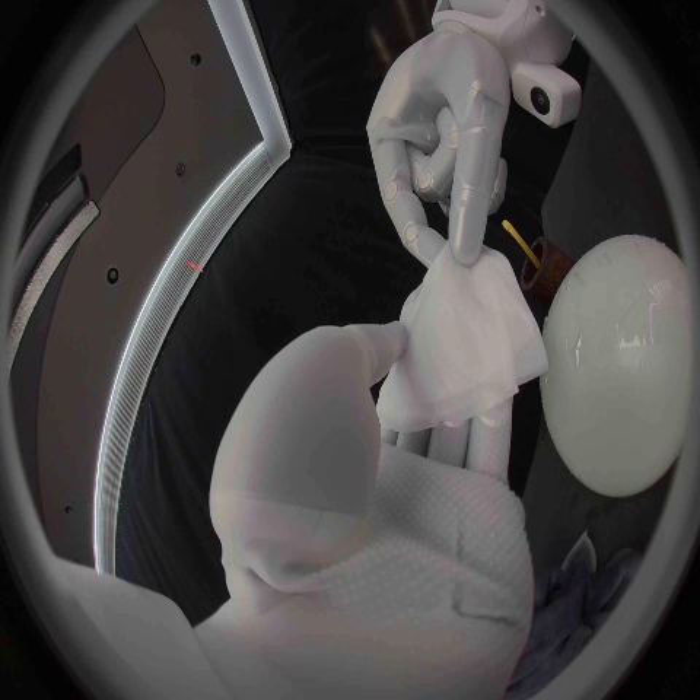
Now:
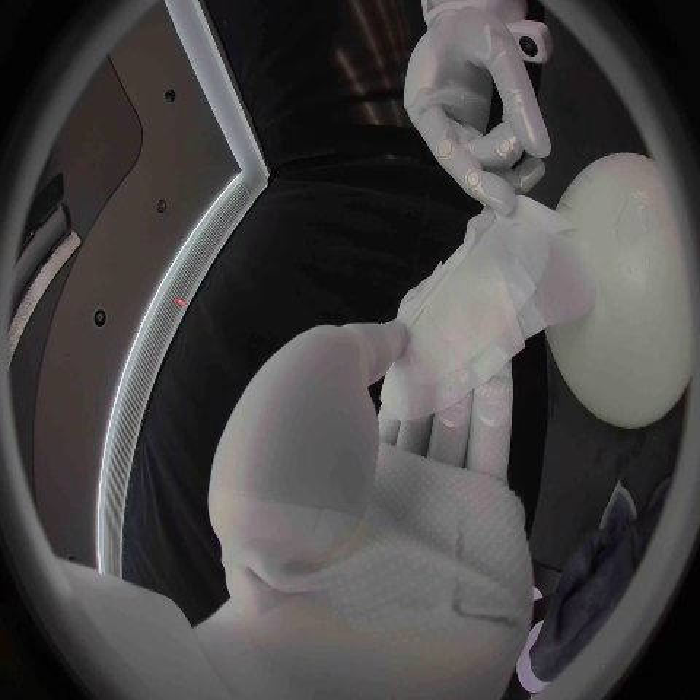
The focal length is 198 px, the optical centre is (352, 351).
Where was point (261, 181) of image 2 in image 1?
[284, 152]
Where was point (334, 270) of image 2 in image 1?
[349, 255]
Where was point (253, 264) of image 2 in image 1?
[269, 236]
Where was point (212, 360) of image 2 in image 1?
[221, 327]
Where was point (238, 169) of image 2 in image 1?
[261, 138]
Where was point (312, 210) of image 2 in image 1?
[333, 190]
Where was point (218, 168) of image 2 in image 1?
[240, 135]
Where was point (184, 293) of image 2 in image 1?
[199, 257]
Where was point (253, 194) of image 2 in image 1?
[274, 164]
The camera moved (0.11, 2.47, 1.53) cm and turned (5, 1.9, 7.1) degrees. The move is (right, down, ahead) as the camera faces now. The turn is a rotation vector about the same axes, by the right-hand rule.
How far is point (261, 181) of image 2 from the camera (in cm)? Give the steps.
In image 1: (284, 152)
Lens distortion: too large to triangulate
Depth ≈ 119.0 cm
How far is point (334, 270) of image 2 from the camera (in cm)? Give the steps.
In image 1: (349, 255)
Lens distortion: too large to triangulate
Depth ≈ 80.6 cm
